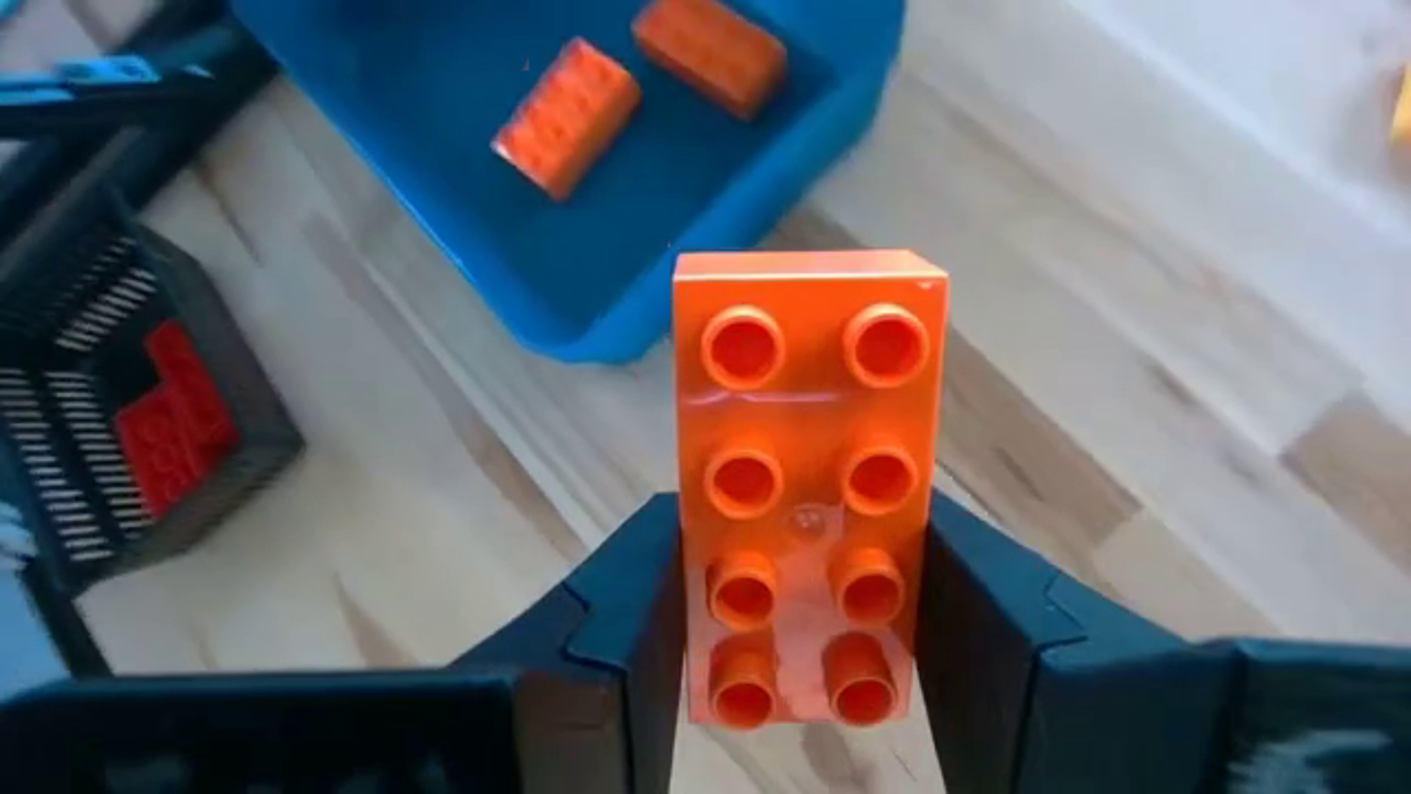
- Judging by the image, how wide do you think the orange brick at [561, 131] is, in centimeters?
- About 4.0 centimeters.
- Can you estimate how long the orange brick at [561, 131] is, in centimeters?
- About 6.5 centimeters.
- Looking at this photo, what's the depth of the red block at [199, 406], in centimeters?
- About 33.3 centimeters.
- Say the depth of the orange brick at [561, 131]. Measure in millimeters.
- About 317 millimeters.
